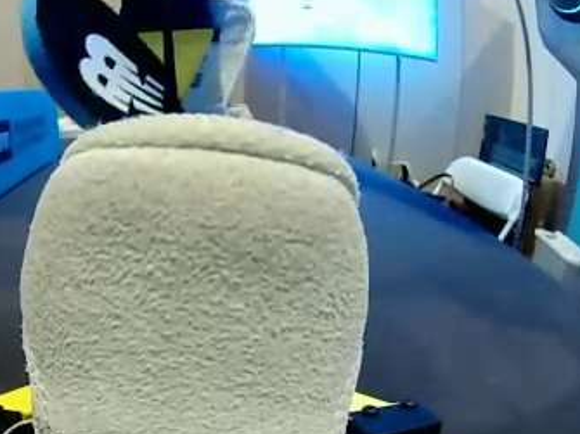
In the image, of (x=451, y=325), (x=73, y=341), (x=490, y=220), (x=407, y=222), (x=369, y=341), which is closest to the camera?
(x=73, y=341)

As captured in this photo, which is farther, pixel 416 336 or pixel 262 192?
pixel 416 336

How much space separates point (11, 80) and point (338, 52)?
7.249ft

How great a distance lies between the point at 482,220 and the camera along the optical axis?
3.979ft

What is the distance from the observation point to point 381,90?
2196 mm

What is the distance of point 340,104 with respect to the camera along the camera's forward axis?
7.292 feet

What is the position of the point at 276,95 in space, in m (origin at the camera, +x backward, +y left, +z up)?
(-2.184, 0.057, 0.743)

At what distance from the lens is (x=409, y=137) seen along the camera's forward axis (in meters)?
2.31

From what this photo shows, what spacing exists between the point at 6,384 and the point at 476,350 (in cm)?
27.0

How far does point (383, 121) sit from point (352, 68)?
38.2 cm

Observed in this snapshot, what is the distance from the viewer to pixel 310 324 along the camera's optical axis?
5.5 cm

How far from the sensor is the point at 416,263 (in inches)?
12.87

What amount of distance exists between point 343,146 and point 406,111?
492 mm

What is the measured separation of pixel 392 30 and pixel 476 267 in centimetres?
167.2

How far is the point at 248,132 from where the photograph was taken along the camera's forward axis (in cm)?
5.6

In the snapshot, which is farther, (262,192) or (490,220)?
(490,220)

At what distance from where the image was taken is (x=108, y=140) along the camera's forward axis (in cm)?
5.1

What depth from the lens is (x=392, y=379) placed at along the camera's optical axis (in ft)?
0.58

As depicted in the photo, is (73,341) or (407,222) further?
(407,222)

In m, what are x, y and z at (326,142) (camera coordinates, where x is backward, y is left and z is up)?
(-2.287, -0.243, 0.464)

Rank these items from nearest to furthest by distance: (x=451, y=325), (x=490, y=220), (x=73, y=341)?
(x=73, y=341), (x=451, y=325), (x=490, y=220)

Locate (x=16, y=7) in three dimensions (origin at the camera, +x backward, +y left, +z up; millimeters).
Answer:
(-1750, 1781, 1586)

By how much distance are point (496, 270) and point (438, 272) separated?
86 mm
